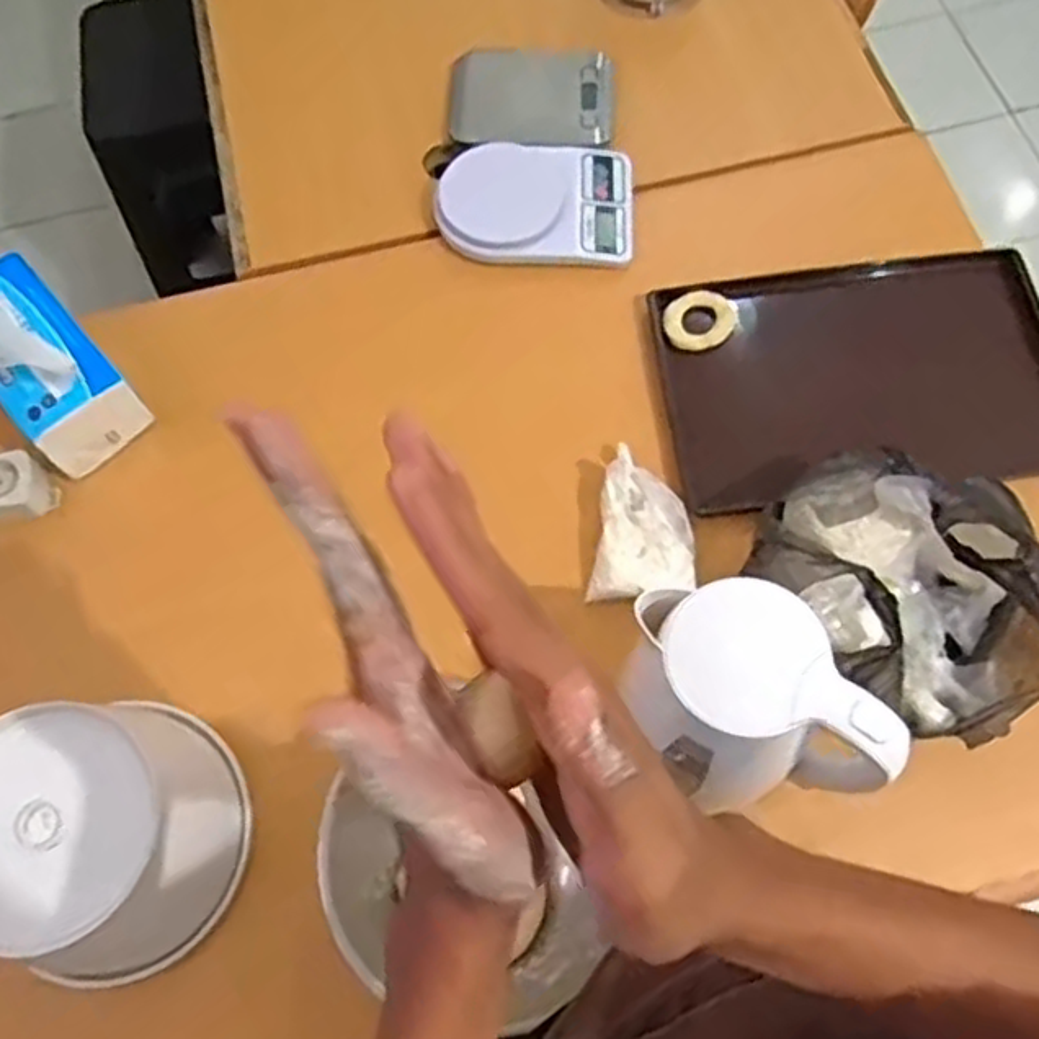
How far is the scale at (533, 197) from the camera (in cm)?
98.0
